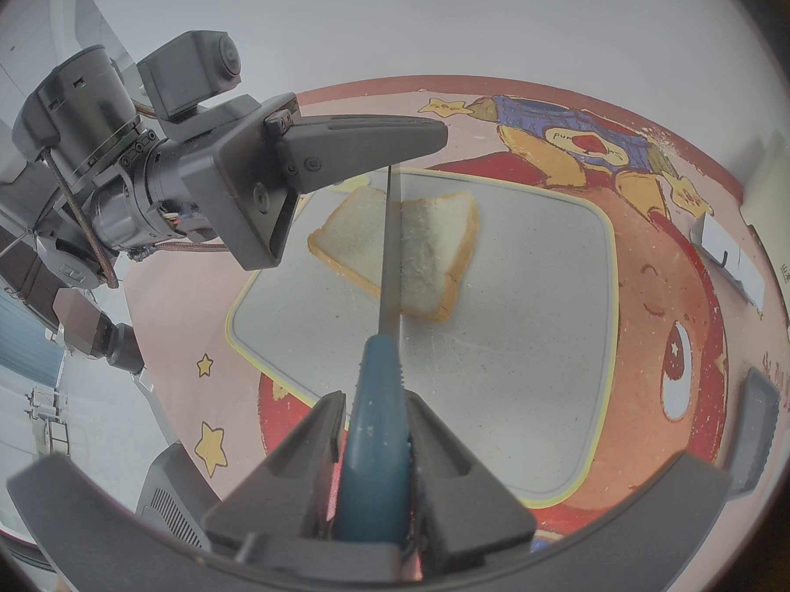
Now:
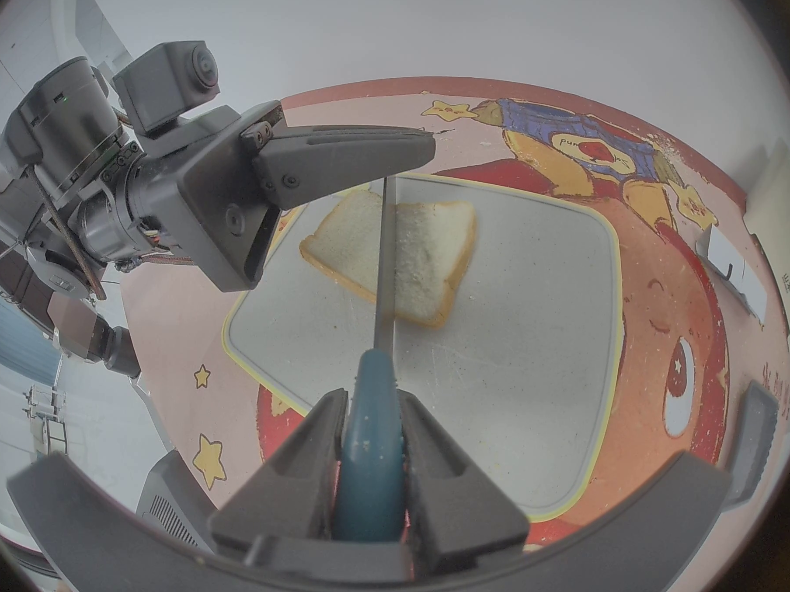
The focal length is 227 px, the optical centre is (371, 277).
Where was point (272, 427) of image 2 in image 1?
[273, 411]
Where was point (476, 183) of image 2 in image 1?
[471, 176]
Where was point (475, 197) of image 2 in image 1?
[471, 190]
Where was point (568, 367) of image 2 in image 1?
[565, 351]
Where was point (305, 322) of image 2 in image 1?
[307, 312]
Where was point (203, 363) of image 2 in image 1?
[206, 352]
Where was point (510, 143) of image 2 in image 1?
[504, 138]
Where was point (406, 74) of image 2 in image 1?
[404, 73]
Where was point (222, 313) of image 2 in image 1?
[225, 307]
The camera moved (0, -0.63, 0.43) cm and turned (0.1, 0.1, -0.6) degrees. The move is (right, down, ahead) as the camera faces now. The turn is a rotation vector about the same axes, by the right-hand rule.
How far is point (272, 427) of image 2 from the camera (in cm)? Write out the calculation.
Match in image 1: (273, 411)
Lens distortion: too large to triangulate
Estimated depth ≈ 12.3 cm
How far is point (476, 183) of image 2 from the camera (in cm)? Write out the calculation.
Match in image 1: (471, 176)
Lens distortion: too large to triangulate
Estimated depth ≈ 16.7 cm
